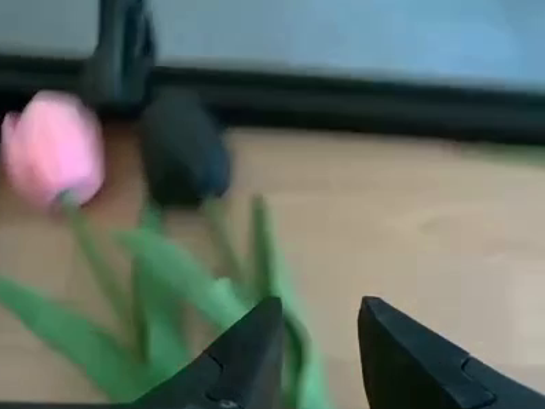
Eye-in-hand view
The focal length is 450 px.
Tell me how wide the pink-headed tulip near 55,148 is. Give it in inches. Tell me briefly.
Measured across, the pink-headed tulip near 55,148 comes to 1.7 inches.

What's the as-the-crow-flies distance from the dark-headed tulip near 182,152 to the pink-headed tulip near 55,148? Give it in inches. Use a full sentence.
The vector from the dark-headed tulip near 182,152 to the pink-headed tulip near 55,148 has a length of 2.0 inches.

what is distance of the dark-headed tulip near 182,152 to the camera
Give it in inches. Use a full sentence.
The range from the camera to the dark-headed tulip near 182,152 is 7.4 inches.

